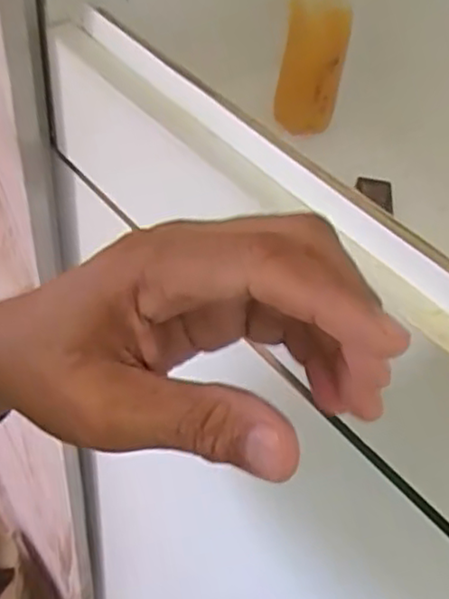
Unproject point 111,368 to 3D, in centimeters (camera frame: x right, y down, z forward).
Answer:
(-3.8, 2.3, 22.9)

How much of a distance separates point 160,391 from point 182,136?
0.235 m

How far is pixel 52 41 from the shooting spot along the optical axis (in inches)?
19.48

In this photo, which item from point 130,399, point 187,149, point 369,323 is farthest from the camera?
point 187,149

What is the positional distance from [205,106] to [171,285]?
0.754 ft

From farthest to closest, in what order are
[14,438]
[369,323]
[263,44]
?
[14,438] > [263,44] > [369,323]

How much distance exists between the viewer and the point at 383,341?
0.631ft

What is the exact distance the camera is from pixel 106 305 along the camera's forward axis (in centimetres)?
22.6

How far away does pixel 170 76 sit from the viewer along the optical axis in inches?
16.93

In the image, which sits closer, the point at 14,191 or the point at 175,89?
the point at 175,89

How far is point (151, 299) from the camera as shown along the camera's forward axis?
21.8cm

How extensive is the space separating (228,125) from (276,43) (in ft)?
0.935

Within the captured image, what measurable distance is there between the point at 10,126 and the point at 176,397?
1.390ft

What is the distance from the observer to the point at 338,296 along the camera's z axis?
0.194 meters

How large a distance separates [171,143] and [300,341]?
213 mm

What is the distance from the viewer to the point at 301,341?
25.9 cm

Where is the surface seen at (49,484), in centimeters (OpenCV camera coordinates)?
(-26.2, 27.7, 101.4)

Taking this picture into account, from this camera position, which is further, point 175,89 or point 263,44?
point 263,44

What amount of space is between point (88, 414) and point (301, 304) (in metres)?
0.082

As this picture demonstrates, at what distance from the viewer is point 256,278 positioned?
0.657 feet

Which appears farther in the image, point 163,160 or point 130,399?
point 163,160

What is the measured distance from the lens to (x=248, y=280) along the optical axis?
201mm

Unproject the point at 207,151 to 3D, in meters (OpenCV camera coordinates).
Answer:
(-0.010, -0.089, 0.411)
